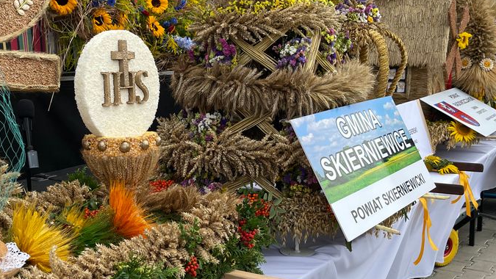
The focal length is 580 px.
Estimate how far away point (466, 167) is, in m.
3.245
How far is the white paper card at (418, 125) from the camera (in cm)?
327.9
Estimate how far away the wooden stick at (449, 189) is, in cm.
285.9
